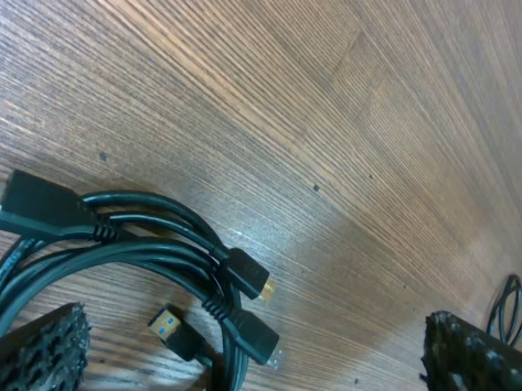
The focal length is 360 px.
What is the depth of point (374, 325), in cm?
30.3
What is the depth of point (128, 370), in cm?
17.7
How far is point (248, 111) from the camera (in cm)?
18.8
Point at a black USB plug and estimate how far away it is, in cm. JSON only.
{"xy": [36, 209], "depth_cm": 12.1}
